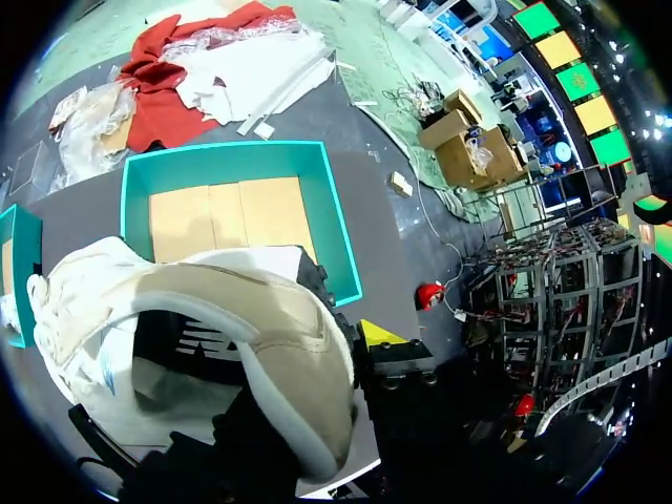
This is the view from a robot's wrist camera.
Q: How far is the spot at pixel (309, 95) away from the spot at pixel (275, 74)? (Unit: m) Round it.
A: A string stretched from the spot at pixel (309, 95) to the spot at pixel (275, 74) would measure 0.4 metres.
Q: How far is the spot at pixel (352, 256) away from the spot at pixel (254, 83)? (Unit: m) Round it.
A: A string stretched from the spot at pixel (352, 256) to the spot at pixel (254, 83) would measure 1.6 metres.
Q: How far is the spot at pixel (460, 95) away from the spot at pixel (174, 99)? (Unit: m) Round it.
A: A string stretched from the spot at pixel (460, 95) to the spot at pixel (174, 99) would measure 3.7 metres.
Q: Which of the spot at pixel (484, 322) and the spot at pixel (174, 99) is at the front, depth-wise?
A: From the camera's viewpoint, the closer of the spot at pixel (484, 322) and the spot at pixel (174, 99) is the spot at pixel (174, 99).
